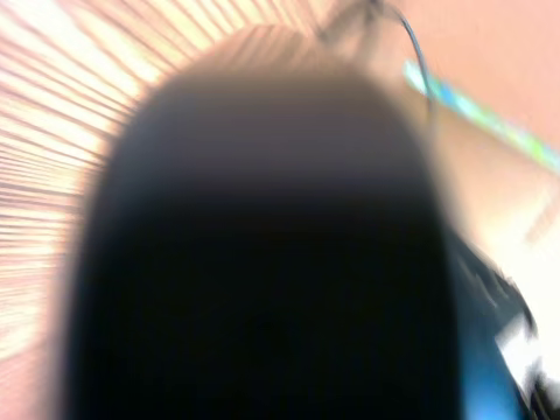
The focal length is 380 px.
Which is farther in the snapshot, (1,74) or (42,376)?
(42,376)

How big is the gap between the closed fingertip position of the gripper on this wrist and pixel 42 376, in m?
0.251

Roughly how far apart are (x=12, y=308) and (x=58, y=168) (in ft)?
0.283

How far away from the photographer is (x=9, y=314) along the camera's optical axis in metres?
0.193

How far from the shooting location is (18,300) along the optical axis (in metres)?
0.192

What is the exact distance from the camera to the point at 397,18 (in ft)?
1.620

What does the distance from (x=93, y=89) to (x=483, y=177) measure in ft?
3.023

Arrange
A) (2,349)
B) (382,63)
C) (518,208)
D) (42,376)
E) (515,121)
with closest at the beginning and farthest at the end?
(2,349), (42,376), (382,63), (515,121), (518,208)

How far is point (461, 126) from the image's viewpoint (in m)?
0.904

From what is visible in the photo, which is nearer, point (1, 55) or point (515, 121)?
point (1, 55)

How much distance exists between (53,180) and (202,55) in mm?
100

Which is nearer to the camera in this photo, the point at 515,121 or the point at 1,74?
the point at 1,74

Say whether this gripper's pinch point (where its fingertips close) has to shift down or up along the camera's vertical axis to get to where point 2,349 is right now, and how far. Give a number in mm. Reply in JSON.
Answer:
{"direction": "down", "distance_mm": 44}

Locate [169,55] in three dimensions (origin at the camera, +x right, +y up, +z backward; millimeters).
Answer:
(-53, 74, -181)

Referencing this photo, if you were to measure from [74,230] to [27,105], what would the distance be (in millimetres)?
83

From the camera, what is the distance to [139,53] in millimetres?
164

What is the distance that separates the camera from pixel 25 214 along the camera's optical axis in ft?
0.535

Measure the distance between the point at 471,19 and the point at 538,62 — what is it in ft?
0.410

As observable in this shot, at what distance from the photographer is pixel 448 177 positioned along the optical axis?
90.7cm

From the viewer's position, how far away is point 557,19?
51.2 cm

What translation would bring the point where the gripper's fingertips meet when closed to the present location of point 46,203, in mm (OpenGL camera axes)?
(-104, 37, -75)

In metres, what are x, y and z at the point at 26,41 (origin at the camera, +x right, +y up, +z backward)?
(-0.082, 0.055, -0.120)

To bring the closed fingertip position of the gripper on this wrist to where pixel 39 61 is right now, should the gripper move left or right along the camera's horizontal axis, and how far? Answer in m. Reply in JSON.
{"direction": "left", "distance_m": 0.080}

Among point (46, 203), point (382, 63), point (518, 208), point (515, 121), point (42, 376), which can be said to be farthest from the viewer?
point (518, 208)

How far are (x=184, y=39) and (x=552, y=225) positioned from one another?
951 mm

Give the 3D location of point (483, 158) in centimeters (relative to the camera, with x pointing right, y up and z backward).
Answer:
(47.6, 12.1, -89.3)

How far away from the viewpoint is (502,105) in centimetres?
78.5
